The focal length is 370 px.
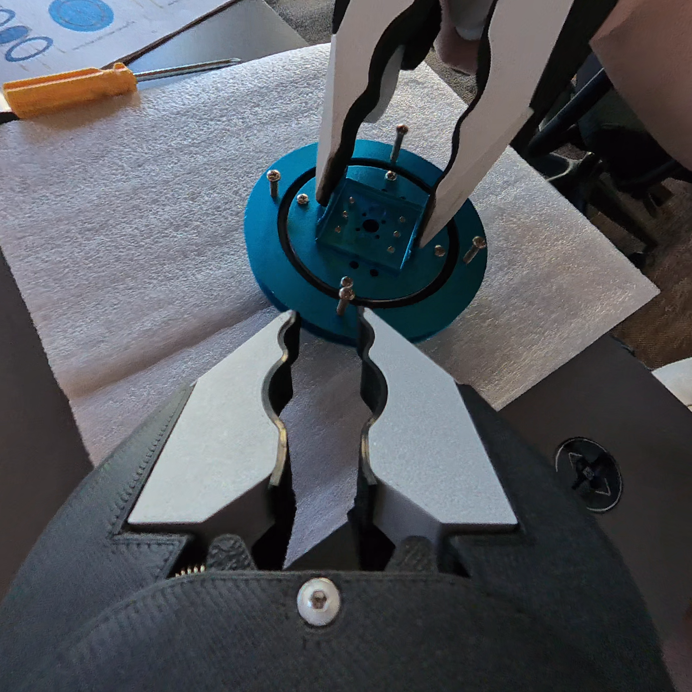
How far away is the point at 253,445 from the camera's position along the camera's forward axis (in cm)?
7.7

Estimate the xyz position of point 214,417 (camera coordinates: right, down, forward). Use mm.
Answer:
(-31, 17, 84)

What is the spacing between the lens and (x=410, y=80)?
0.28 metres

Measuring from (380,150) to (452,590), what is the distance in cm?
20.4

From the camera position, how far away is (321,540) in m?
0.15

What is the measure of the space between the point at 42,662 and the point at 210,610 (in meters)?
0.02

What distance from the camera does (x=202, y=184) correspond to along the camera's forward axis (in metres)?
0.21

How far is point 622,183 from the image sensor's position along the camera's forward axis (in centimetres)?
78.8

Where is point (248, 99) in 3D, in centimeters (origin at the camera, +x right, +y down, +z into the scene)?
(-6.4, -16.1, 23.8)

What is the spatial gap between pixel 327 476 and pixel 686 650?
17.5 cm

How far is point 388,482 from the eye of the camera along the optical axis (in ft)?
0.23

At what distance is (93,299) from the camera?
171 mm

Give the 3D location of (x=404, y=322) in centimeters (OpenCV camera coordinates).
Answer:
(2.6, -1.0, 16.5)

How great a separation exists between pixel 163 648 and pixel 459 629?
0.124ft

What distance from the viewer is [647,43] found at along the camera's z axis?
8.61 inches

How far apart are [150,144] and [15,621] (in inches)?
9.27

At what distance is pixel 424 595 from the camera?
0.05 metres

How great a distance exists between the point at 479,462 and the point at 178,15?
0.36 m
